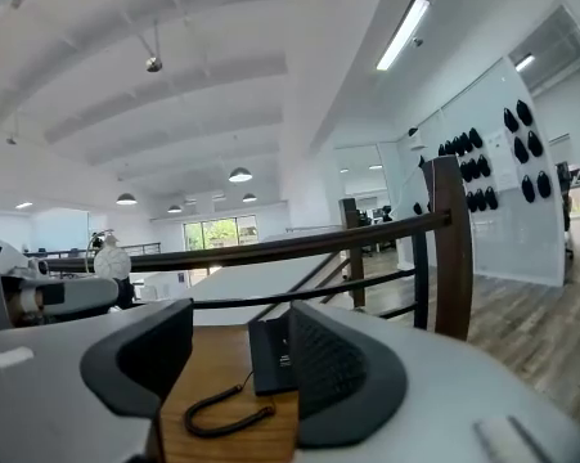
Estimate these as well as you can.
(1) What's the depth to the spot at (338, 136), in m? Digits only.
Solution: 3.557
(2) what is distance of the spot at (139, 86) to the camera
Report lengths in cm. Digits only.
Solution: 222.1
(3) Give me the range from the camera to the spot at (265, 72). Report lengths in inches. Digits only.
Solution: 110.3
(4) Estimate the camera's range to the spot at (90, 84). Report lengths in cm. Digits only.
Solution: 161.9
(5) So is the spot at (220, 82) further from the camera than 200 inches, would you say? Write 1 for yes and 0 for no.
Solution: 0
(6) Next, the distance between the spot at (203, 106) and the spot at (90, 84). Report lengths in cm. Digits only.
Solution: 228.9
